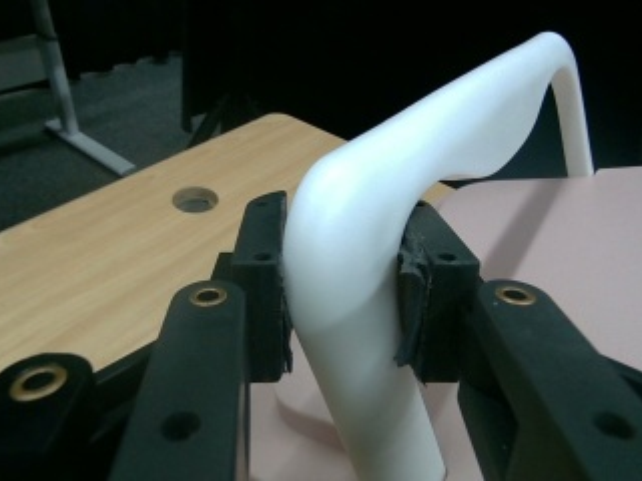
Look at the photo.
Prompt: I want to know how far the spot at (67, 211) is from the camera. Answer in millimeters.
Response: Roughly 431 mm.

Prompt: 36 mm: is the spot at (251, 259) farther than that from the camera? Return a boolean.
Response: True

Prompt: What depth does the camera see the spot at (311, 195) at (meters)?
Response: Roughly 0.087 m.

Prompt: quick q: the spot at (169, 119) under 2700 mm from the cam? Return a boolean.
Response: True

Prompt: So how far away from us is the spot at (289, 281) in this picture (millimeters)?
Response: Roughly 88 mm.

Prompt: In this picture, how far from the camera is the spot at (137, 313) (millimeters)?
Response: Roughly 350 mm.

